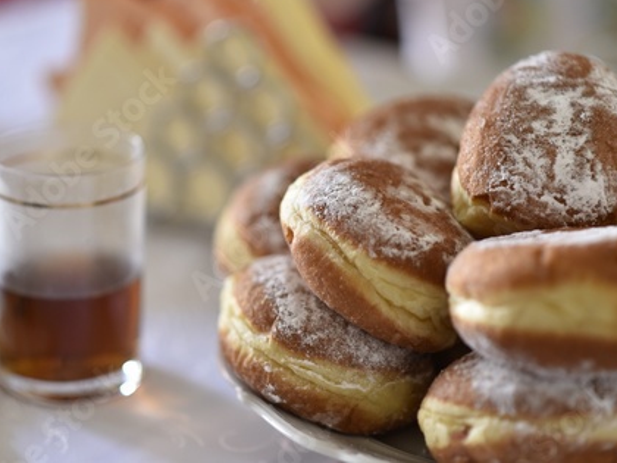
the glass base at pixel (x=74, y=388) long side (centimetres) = 5.4
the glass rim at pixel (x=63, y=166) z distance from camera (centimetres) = 63.6
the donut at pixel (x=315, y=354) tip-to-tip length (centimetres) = 8.0
